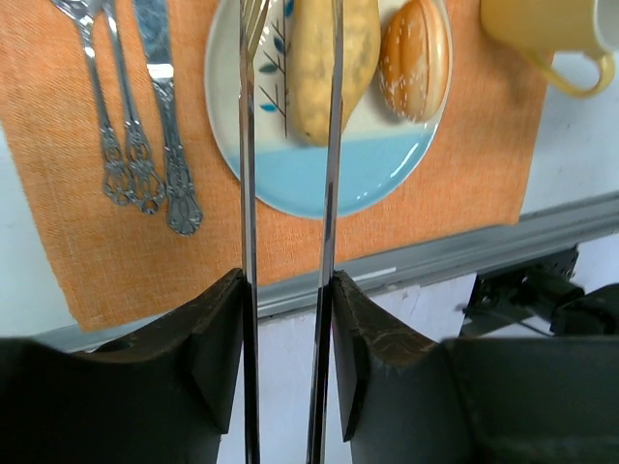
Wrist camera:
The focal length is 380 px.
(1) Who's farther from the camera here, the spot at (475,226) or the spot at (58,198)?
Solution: The spot at (475,226).
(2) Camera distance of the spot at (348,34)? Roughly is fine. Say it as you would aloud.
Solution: Nine inches.
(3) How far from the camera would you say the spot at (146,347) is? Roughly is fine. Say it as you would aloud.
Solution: Three inches.
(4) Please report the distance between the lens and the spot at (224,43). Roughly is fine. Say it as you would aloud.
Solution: Ten inches.
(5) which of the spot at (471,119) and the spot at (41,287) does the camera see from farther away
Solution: The spot at (471,119).
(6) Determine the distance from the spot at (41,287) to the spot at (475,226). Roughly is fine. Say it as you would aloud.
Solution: Sixteen inches.
